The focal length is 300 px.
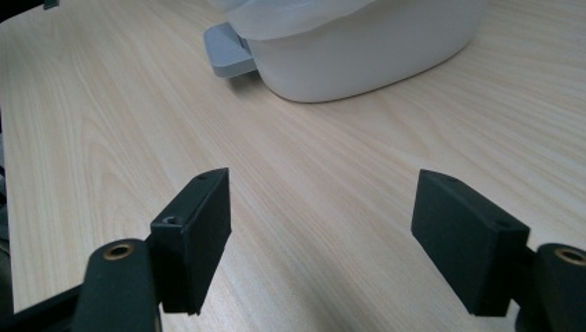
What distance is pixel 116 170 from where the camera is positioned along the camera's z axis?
21.5 cm

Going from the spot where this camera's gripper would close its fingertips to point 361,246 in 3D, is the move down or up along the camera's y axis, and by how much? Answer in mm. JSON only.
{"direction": "down", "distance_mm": 32}

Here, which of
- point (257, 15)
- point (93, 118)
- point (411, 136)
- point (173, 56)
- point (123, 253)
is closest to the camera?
point (123, 253)

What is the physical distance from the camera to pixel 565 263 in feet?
0.199

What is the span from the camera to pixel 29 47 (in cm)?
37.7

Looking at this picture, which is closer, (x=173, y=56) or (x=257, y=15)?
(x=257, y=15)

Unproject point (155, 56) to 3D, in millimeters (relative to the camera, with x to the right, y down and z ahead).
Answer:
(-139, -113, 304)

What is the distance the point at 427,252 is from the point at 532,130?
135 mm

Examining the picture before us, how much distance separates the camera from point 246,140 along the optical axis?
21.0cm

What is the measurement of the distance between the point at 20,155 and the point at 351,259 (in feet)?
0.919

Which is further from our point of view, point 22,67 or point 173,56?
point 22,67

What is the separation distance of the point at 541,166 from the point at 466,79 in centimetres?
7.8

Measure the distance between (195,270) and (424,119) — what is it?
17.3cm

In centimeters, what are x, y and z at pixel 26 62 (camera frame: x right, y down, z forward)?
(-31.3, -12.3, 35.2)

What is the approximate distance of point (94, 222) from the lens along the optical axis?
19.1 centimetres

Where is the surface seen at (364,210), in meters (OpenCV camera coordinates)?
(0.039, 0.024, 0.163)

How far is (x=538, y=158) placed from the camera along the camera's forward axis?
16.2 centimetres

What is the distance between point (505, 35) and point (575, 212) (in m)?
0.152

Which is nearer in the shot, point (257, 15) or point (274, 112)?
point (257, 15)

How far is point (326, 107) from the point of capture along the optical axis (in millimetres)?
215

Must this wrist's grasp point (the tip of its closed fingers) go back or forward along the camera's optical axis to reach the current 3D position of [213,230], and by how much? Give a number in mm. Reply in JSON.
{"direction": "back", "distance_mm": 30}

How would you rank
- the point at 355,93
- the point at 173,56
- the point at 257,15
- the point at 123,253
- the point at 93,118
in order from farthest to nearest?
1. the point at 173,56
2. the point at 93,118
3. the point at 355,93
4. the point at 257,15
5. the point at 123,253

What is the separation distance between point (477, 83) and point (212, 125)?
0.190 m

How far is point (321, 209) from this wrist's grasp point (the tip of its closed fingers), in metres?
0.058

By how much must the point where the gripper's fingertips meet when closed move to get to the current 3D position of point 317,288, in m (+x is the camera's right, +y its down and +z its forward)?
(0.003, 0.050, 0.030)

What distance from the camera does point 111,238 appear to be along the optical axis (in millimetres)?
181

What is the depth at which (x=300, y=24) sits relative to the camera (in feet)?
0.515
